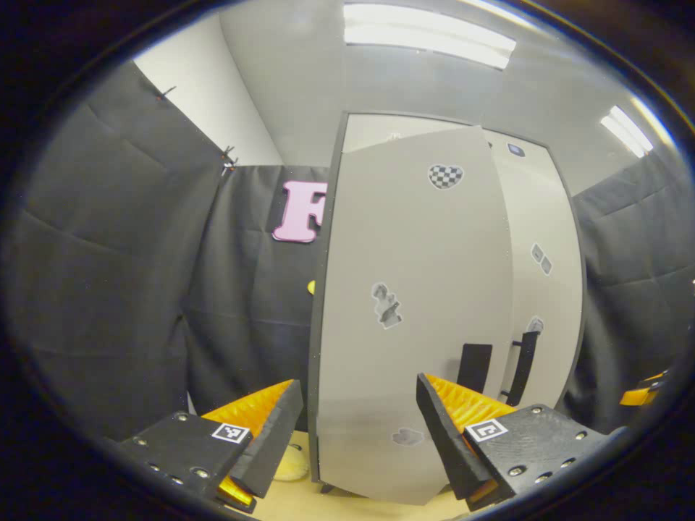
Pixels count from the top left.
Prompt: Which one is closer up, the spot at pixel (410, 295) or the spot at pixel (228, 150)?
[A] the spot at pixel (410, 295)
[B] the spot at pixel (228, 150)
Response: [A] the spot at pixel (410, 295)

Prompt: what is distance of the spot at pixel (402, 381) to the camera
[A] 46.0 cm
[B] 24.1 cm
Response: [B] 24.1 cm

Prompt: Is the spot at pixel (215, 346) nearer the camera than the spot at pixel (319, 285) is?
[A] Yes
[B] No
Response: [B] No

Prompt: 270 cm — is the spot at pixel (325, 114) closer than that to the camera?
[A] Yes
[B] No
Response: [A] Yes

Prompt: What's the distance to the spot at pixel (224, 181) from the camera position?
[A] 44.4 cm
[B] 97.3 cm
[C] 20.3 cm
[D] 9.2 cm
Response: [B] 97.3 cm

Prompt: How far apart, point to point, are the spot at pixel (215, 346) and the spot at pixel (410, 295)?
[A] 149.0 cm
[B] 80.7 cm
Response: [B] 80.7 cm

